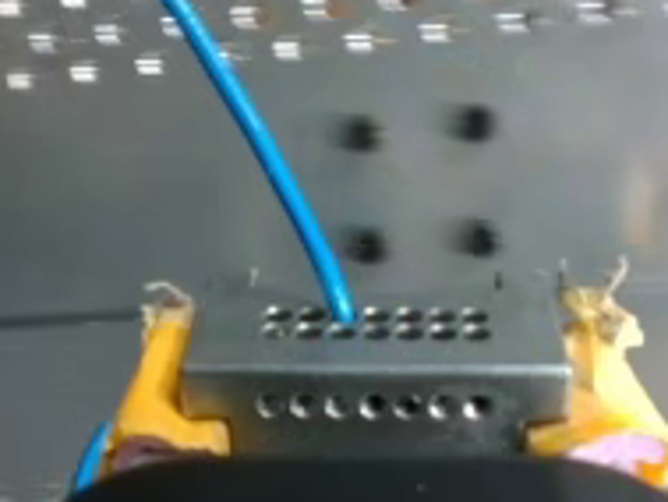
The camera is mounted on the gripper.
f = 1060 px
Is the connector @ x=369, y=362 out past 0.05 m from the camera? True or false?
true
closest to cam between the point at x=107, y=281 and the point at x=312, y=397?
the point at x=312, y=397
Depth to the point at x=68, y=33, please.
0.301 m
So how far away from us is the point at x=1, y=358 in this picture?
0.324 m
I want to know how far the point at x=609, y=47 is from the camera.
0.263 m
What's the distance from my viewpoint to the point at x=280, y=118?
0.289 m
